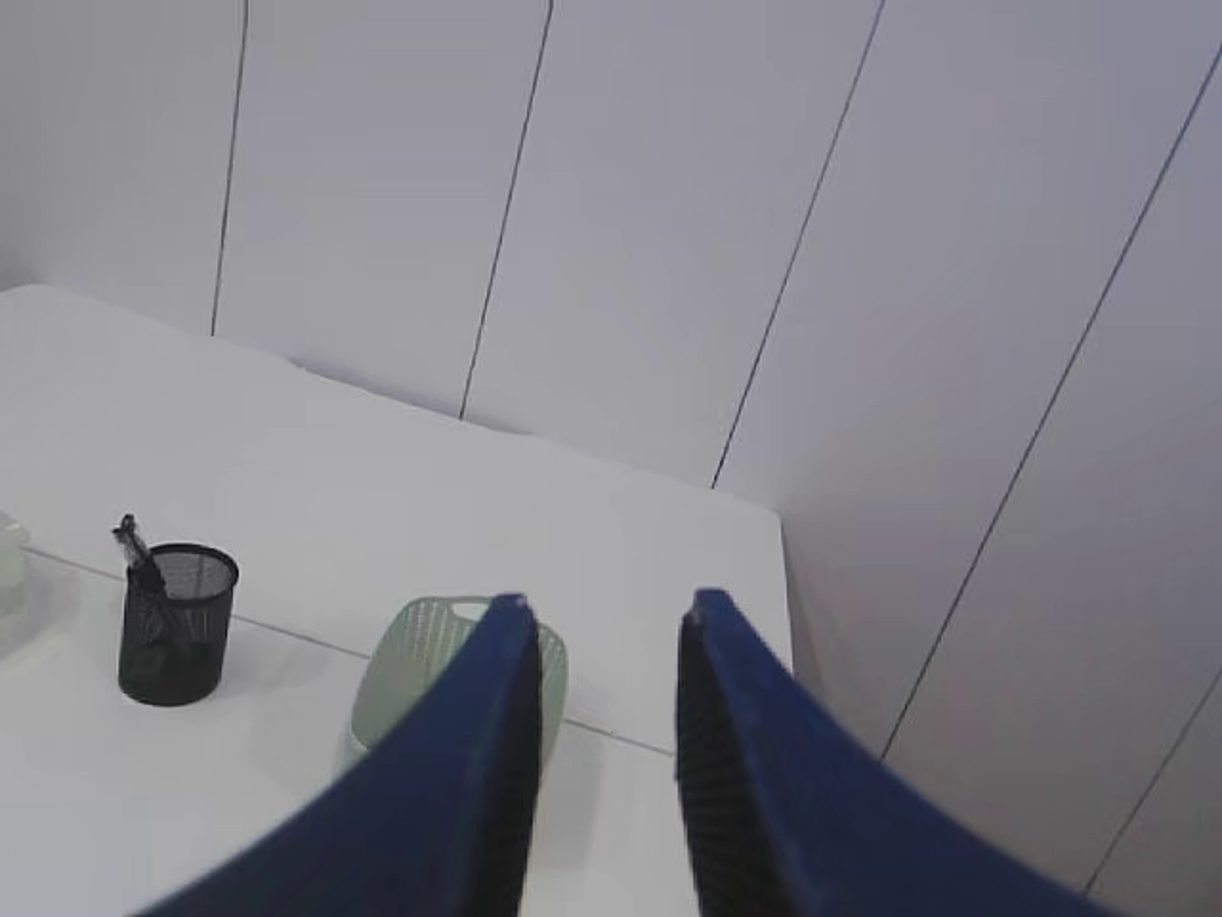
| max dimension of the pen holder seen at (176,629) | 12.9 cm |
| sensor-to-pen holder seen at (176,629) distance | 73.7 cm |
